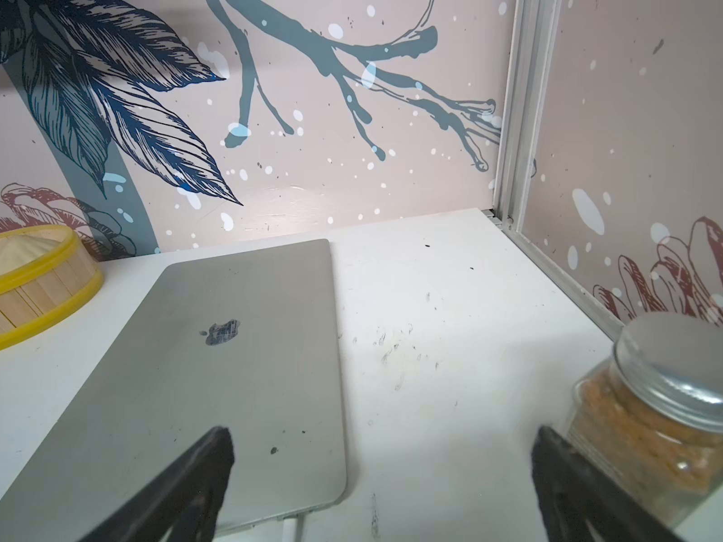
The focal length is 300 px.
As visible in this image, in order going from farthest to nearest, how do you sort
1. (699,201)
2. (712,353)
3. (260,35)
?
1. (260,35)
2. (699,201)
3. (712,353)

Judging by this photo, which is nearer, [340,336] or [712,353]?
[712,353]

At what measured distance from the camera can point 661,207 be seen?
11.09 inches

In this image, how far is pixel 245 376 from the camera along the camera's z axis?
0.836ft

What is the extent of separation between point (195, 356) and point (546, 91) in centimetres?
52.4

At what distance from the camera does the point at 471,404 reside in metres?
0.23

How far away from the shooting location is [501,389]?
234 mm

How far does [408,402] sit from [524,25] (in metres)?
0.48

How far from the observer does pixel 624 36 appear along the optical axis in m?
0.29

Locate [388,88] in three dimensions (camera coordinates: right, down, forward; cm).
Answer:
(4.2, -25.3, 44.8)

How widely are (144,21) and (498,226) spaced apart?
54.0 cm

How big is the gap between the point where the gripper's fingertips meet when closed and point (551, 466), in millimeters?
51

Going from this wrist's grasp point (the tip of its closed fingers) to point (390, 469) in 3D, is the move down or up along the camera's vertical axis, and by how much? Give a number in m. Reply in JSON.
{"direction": "down", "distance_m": 0.071}

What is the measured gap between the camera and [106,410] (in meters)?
0.24

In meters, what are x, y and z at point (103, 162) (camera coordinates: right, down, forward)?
(-0.374, -0.147, 0.460)

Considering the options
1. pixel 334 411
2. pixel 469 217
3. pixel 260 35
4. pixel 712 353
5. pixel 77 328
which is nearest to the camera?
pixel 712 353

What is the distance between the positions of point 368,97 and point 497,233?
0.27m

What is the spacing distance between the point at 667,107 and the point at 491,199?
287 millimetres

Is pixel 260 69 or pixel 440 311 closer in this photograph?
pixel 440 311

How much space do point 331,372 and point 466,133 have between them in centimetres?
42.5

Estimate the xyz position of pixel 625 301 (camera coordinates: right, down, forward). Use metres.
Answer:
(0.306, 0.033, 0.336)

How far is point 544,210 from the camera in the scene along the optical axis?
453 mm

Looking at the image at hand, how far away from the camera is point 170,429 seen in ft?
0.74

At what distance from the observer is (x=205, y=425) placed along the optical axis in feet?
0.74

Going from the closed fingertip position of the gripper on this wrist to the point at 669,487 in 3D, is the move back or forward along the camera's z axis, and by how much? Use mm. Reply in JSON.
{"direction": "forward", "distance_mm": 18}

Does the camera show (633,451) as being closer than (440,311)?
Yes

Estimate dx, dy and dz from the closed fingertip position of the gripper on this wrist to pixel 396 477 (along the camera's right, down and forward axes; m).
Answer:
(0.017, 0.073, 0.098)
